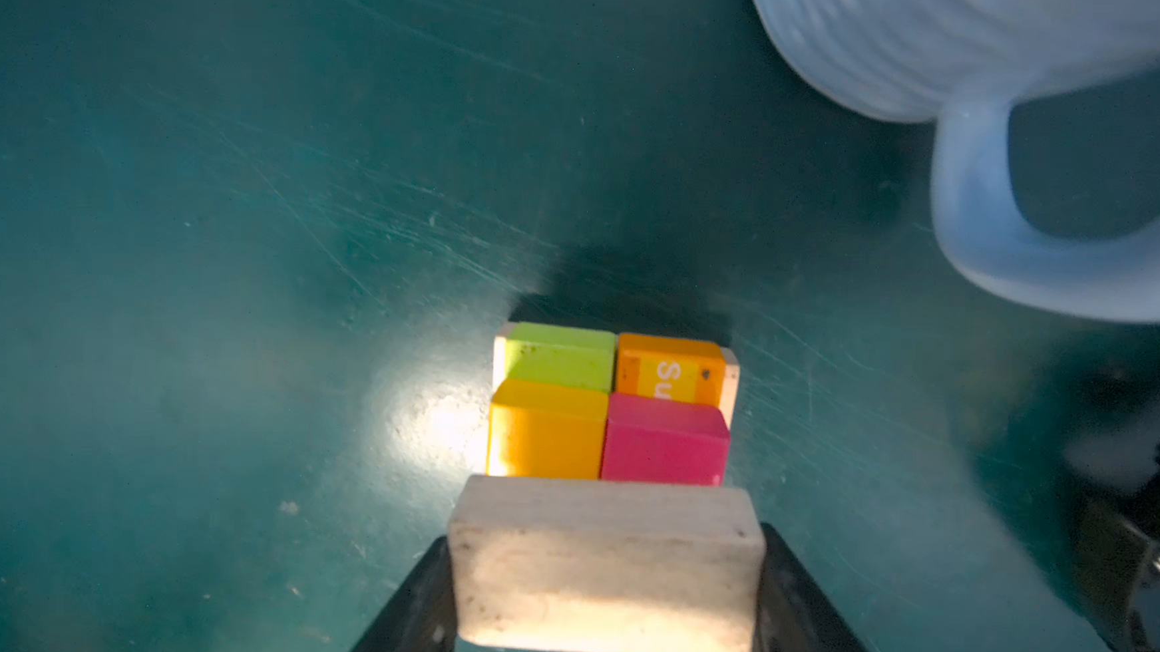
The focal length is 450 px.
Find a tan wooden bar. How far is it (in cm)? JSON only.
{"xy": [600, 598], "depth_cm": 8.6}
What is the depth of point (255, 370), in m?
0.164
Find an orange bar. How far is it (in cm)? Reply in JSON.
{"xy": [669, 374], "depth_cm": 11.9}
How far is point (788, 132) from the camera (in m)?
0.128
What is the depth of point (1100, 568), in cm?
12.6
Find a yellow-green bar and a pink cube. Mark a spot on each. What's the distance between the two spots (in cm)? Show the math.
Yellow-green bar: pixel (559, 355), depth ≈ 12.1 cm
Pink cube: pixel (662, 442), depth ≈ 10.9 cm
Difference in the image plane ≈ 3.2 cm
Depth difference = 12.1 - 10.9 = 1.2 cm
Total distance = √(difference in the image plane² + depth difference²) = √(3.2² + 1.2²) = 3.4 cm
